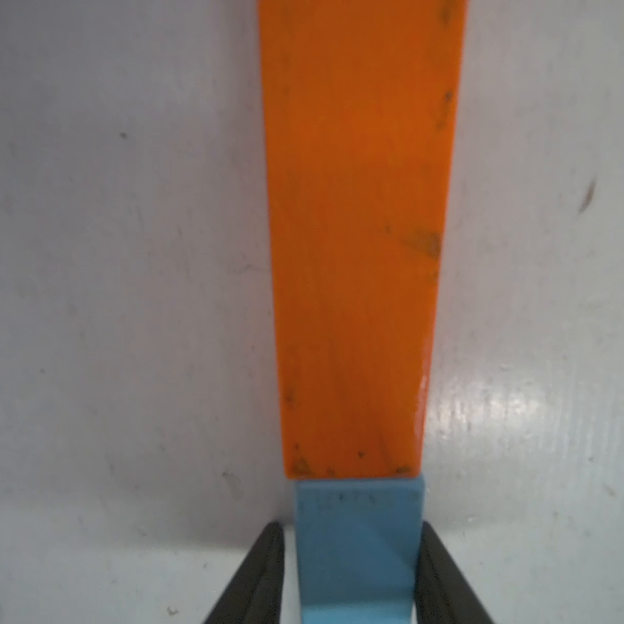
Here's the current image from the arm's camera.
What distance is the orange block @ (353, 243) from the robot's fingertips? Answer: 7.4 centimetres.
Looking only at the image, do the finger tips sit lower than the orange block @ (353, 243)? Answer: Yes.
